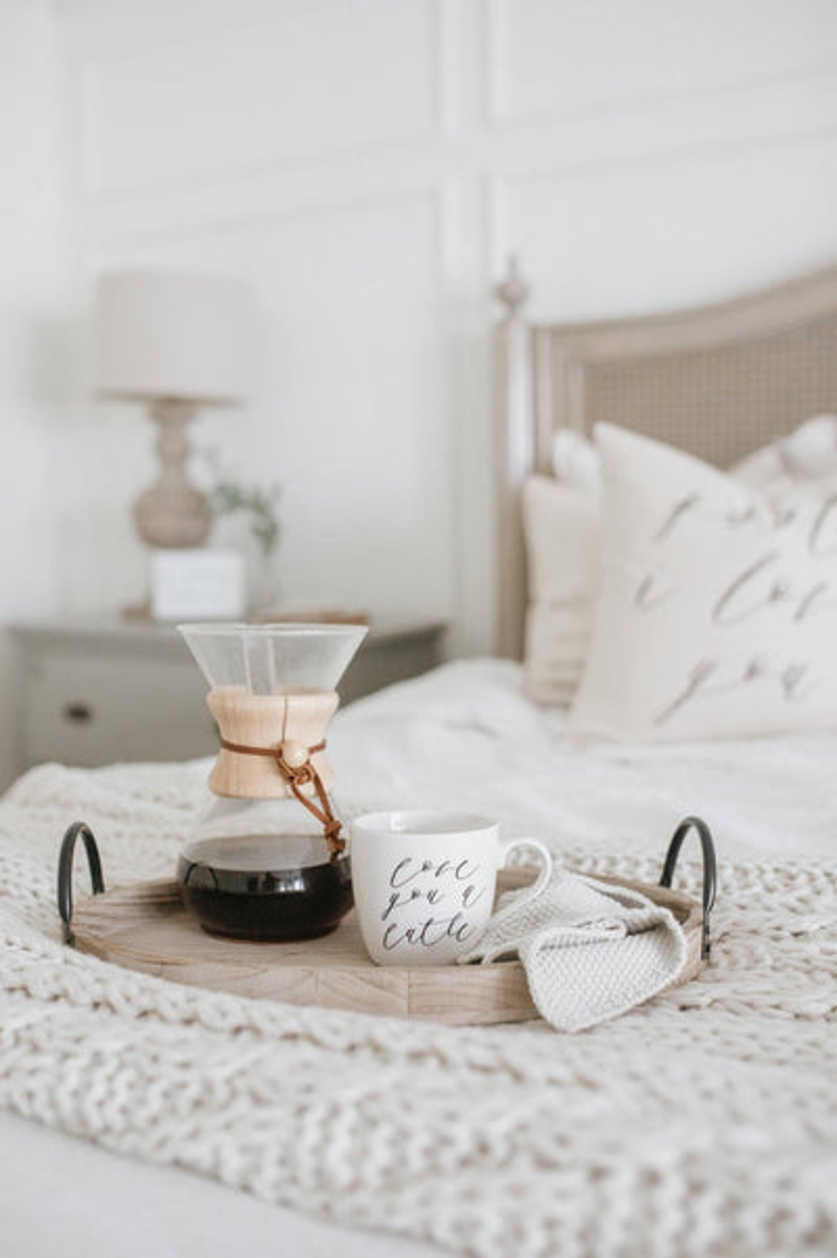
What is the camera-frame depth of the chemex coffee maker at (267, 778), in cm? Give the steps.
Edge pixels: (271, 623), (271, 943)
Physical size parallel to the image plane ~ 19.8 cm
Apparent size = 943 - 623 = 320 px
Focal length ~ 1240 px
Depth = focal length * physical size / apparent size = 1240 * 19.8 / 320 = 76.7 cm
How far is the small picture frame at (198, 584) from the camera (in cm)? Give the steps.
Edge pixels: (149, 583), (246, 583)
Physical size parallel to the image plane ~ 20.3 cm
Apparent size = 246 - 149 = 97 px
Depth = focal length * physical size / apparent size = 1240 * 20.3 / 97 = 259.5 cm
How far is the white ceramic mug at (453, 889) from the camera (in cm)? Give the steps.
Edge pixels: (350, 869), (552, 869)
Physical size parallel to the image plane ~ 11.6 cm
Apparent size = 552 - 350 = 202 px
Depth = focal length * physical size / apparent size = 1240 * 11.6 / 202 = 71.2 cm
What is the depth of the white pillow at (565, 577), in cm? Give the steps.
Edge pixels: (559, 482), (559, 707)
Physical size parallel to the image plane ~ 37.8 cm
Apparent size = 707 - 482 = 225 px
Depth = focal length * physical size / apparent size = 1240 * 37.8 / 225 = 208.3 cm
